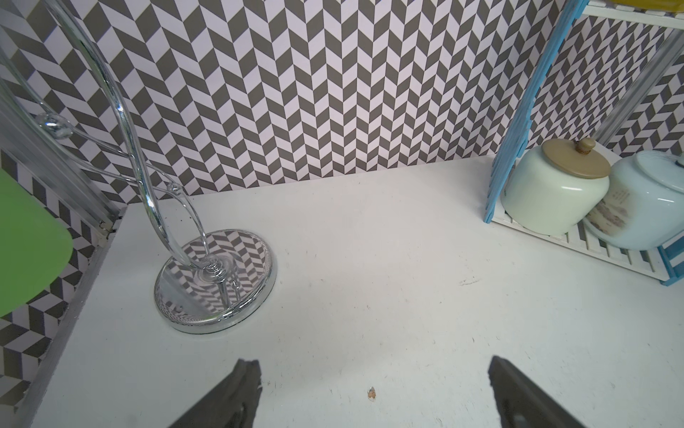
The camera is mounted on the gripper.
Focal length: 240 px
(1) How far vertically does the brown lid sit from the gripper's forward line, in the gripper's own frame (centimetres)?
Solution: 1.8 cm up
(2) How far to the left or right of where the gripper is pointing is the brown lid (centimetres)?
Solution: 32.0 cm right
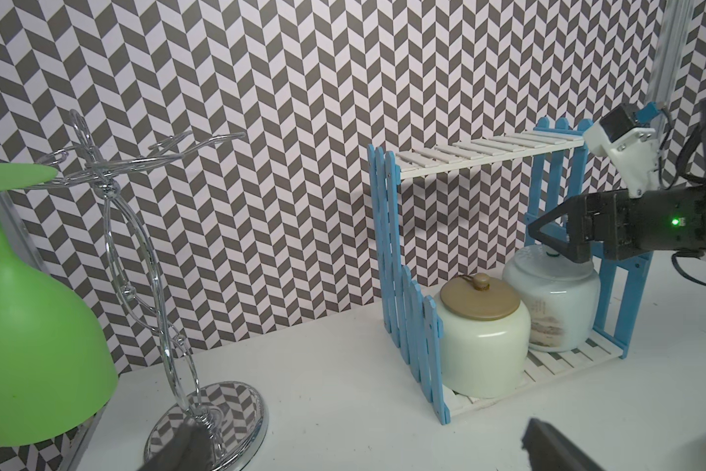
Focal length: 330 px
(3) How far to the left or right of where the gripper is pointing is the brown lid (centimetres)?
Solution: 16.1 cm right
